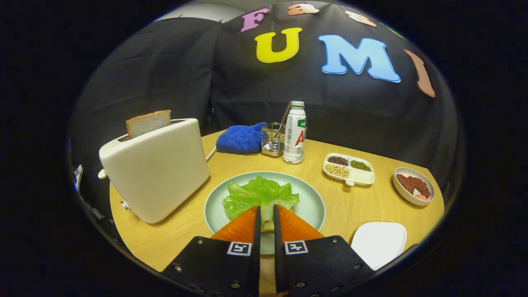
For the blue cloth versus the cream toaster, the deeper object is the blue cloth.
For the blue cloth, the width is 16.5 cm.
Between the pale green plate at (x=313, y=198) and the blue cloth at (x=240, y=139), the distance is 33.2 cm.
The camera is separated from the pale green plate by 23.5 cm.
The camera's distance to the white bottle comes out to 36.6 cm.
